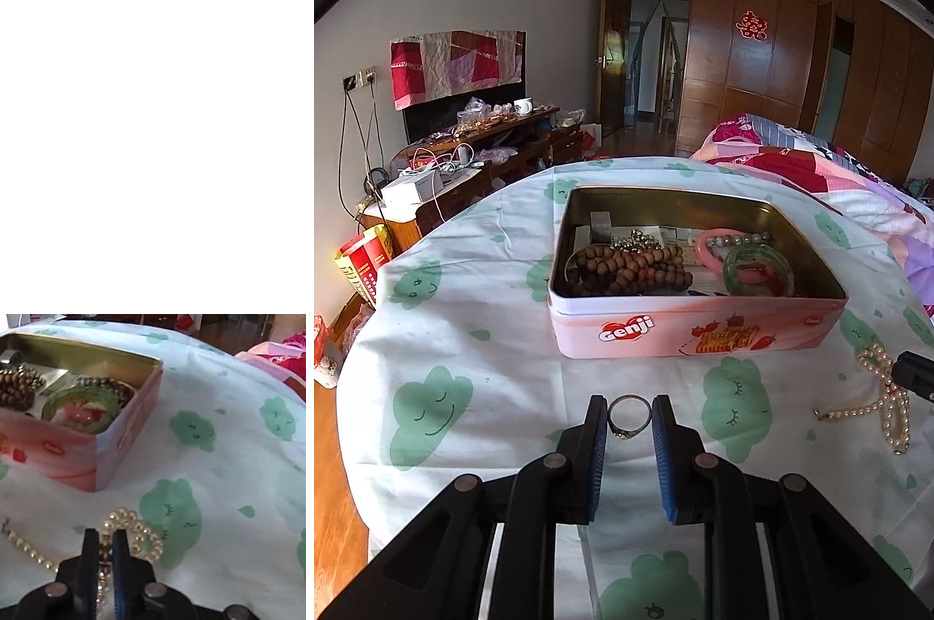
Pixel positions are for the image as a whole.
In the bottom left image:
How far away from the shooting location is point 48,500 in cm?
16.9

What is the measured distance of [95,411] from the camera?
0.23 metres

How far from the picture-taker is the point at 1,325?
0.90 meters

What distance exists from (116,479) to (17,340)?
0.23 m

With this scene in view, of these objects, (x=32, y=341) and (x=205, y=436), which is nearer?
(x=205, y=436)

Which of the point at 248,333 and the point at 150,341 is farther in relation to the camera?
the point at 248,333

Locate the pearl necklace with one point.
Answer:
(137, 534)

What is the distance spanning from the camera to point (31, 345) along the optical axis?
280mm

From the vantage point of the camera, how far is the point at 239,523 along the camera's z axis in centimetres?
18.0

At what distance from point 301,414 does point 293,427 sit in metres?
0.03

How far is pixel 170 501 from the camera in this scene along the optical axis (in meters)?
0.19

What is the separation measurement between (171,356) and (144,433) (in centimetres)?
18.6

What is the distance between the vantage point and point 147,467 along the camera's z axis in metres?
0.21

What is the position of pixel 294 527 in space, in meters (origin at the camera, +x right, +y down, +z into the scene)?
(0.110, 0.045, 0.182)

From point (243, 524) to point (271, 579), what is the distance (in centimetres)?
4.4

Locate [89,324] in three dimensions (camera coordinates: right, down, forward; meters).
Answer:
(-0.103, -0.253, 0.419)

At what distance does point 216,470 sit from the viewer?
8.47 inches

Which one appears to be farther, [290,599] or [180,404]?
[180,404]
